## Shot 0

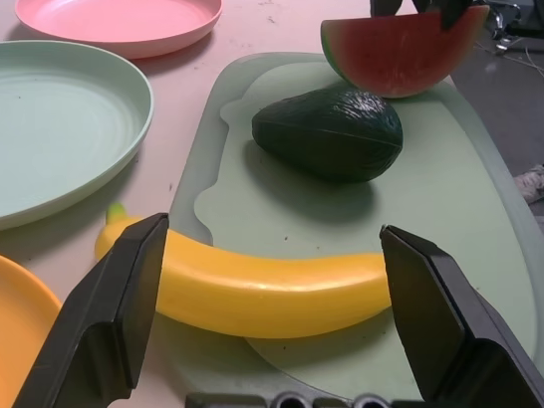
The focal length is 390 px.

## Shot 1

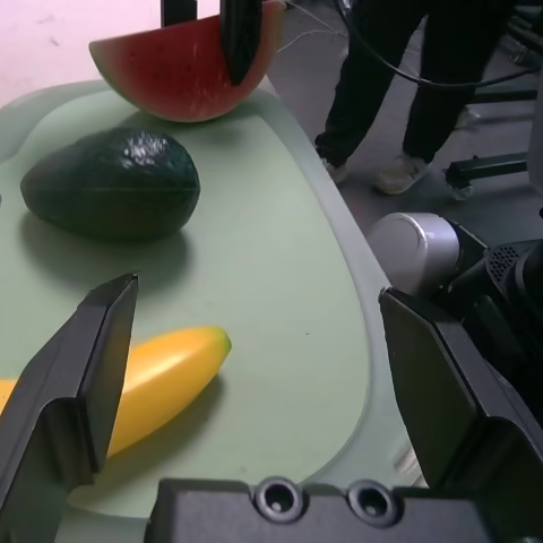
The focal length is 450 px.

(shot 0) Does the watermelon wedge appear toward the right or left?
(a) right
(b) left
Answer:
a
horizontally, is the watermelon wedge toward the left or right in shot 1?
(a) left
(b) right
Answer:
a
